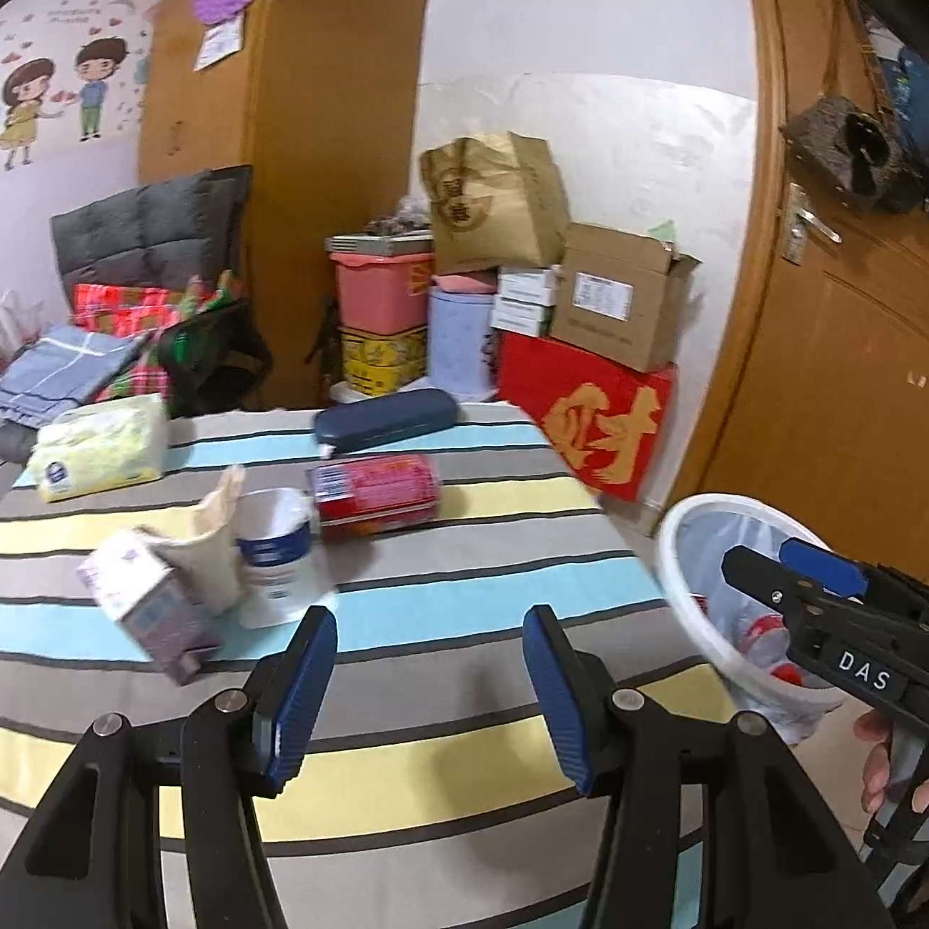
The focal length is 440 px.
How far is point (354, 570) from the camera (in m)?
0.275
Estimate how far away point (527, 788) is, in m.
0.167
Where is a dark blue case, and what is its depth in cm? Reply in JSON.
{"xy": [349, 427], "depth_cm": 38.2}
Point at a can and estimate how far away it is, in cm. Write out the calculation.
Location: (384, 492)
Edge pixels: (372, 457), (380, 532)
Span in the image = sqrt((380 - 372)**2 + (532 - 457)**2) = 75 px
Real span ~ 4.9 cm
Distance = focal length * real span / span in the image = 440 * 4.9 / 75 = 28.7 cm
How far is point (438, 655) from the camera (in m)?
0.227
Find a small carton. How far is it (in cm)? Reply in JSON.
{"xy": [622, 295], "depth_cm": 71.9}
